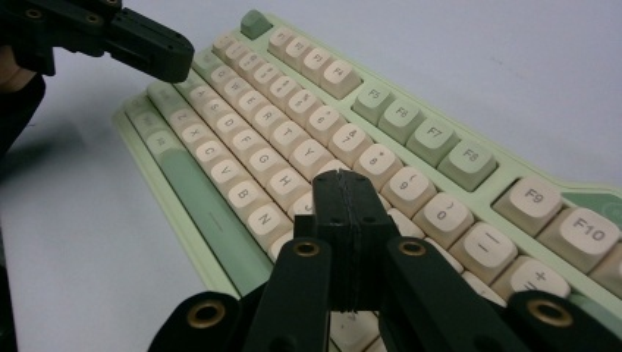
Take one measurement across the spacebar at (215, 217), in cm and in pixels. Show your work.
Physical span ~ 1.7 cm
Opposite edges: (199, 229), (229, 208)
Span in pixels = sqrt((229 - 199)**2 + (229 - 208)**2) = 37 px
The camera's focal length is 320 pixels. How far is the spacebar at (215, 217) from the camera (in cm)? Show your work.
Distance = focal length * physical span / span in pixels = 320 * 1.7 / 37 = 14.7 cm
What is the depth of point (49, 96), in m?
0.29
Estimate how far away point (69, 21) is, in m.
0.15
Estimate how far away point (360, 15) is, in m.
0.28
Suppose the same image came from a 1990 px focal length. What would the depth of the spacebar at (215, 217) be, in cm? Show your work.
Distance = focal length * physical span / span in pixels = 1990 * 1.7 / 37 = 91.4 cm
